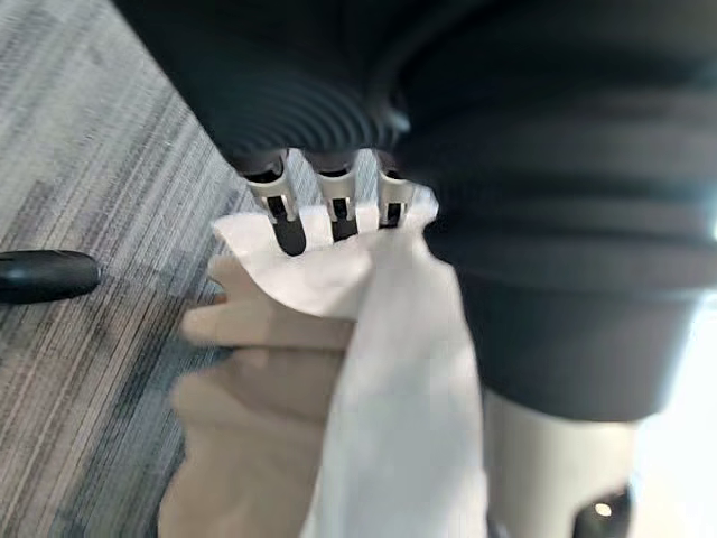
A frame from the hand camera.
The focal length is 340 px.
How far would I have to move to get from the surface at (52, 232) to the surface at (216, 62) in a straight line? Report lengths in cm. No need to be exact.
56 cm
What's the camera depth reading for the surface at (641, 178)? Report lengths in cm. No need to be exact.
5 cm
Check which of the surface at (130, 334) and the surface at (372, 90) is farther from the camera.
the surface at (130, 334)
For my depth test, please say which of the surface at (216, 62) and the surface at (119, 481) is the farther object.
the surface at (119, 481)
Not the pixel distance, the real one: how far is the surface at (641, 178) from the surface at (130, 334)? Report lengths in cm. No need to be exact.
59 cm
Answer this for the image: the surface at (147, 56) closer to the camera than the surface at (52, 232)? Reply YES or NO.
NO
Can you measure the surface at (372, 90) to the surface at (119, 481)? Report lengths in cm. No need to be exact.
63 cm
